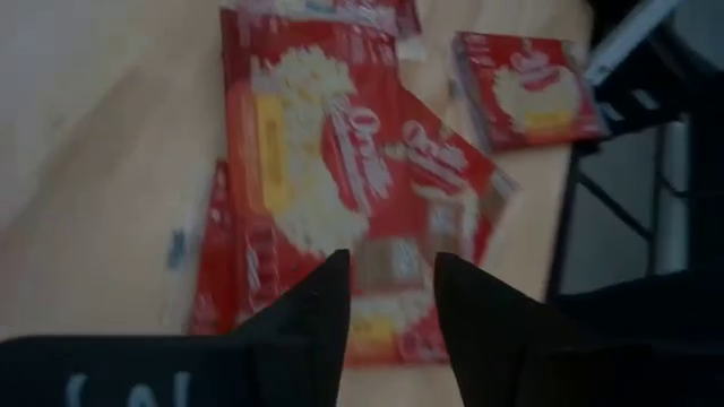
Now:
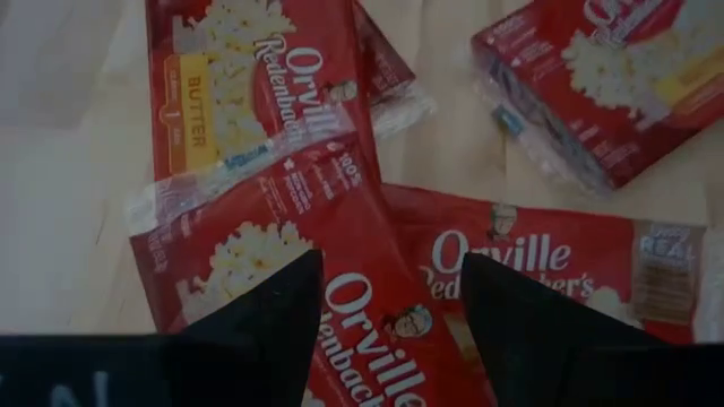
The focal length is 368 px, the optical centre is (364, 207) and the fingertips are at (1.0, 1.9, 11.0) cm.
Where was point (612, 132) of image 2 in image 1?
[500, 124]
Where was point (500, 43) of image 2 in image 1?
[470, 44]
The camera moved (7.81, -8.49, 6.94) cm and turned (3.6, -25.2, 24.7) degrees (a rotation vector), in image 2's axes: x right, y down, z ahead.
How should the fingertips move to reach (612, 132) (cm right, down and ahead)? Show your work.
Same point in image 1: (500, 124)
Lens distortion: small
With the camera's turn undone = (500, 124) rotated by (-3.6, 25.2, -24.7) degrees = (661, 25)
Parallax in y = 25 - 132 = -107 px
Pixels from centre = 25 - 207 = -182 px
Depth = (focal length × move down - pixels from centre × move ahead) / parallax = (368 × (-8.49) - (-182) × 6.94) / (-107) = (-3124.32 - (-1263.08)) / (-107) = -1861.24 / (-107) = 17.4 cm
Right of the camera ≈ 11.9 cm
Down from the camera ≈ -3.6 cm
From the fingertips = (right, down, depth) - fingertips = (11.9, -3.6, 17.4) - (1.0, 1.9, 11.0) = (10.9, -5.5, 6.4) cm
Would the fingertips close on that exact spot? no
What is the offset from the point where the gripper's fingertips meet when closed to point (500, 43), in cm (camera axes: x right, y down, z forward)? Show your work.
Same point in image 1: (470, 44)
Lens distortion: small
With the camera's turn undone = (470, 44) rotated by (-3.6, 25.2, -24.7) degrees = (574, -32)
Parallax in y = -32 - 43 = -75 px
Pixels from centre = -32 - 207 = -239 px
Depth = (focal length × move down - pixels from centre × move ahead) / parallax = (368 × (-8.49) - (-239) × 6.94) / (-75) = (-3124.32 - (-1658.66)) / (-75) = -1465.66 / (-75) = 19.5 cm
Right of the camera = (x - centre x) × depth / focal length = (500 - 364) × 19.5 / 368 = 7.2 cm
Down from the camera = (y - centre y) × depth / focal length = (43 - 207) × 19.5 / 368 = -8.7 cm
From the fingertips = (right, down, depth) - fingertips = (7.2, -8.7, 19.5) - (1.0, 1.9, 11.0) = (6.2, -10.6, 8.5) cm
Would the fingertips close on that exact spot? no
